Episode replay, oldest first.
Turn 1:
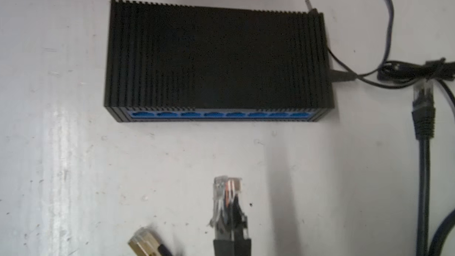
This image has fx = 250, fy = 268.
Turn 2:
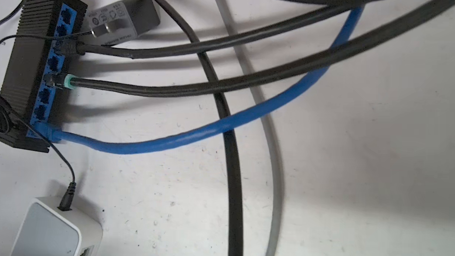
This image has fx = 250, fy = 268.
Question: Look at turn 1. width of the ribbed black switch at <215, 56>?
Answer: That'd be about 0.07 metres.

